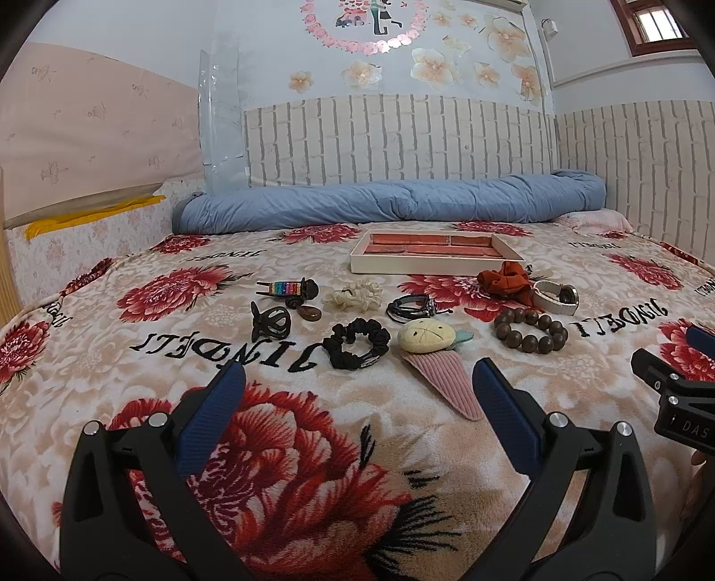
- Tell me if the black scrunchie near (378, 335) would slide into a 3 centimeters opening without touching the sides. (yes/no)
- no
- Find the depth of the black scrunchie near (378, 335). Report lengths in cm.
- approximately 27.9 centimeters
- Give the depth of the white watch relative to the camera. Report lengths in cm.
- approximately 31.4 centimeters
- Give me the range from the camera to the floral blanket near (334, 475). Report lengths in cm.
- approximately 14.3 centimeters
